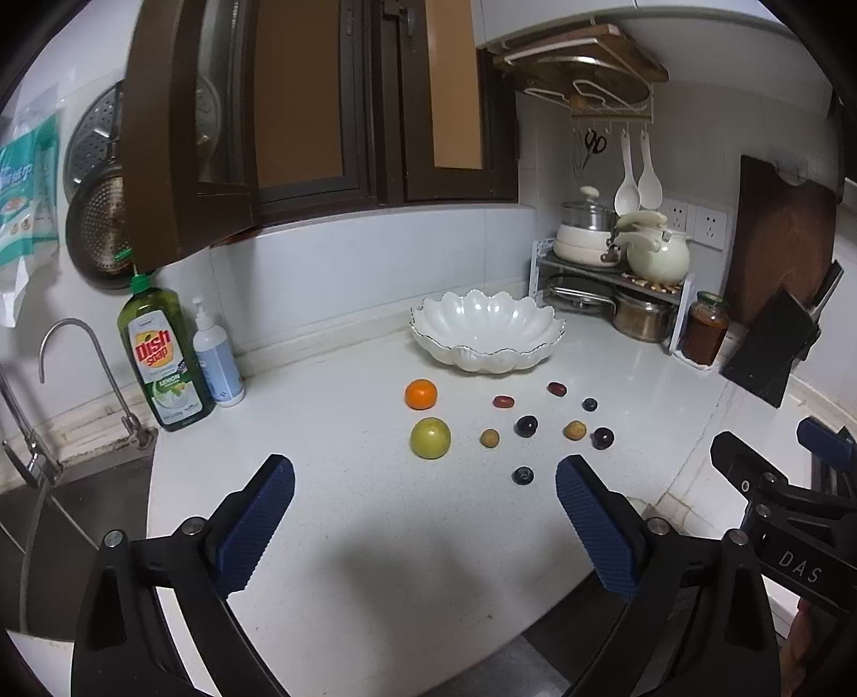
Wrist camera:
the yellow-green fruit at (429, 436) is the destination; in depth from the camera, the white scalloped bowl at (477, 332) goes closer
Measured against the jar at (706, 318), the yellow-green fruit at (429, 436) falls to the left in the image.
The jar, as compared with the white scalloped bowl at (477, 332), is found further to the right in the image.
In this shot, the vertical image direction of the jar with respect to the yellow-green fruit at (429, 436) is up.
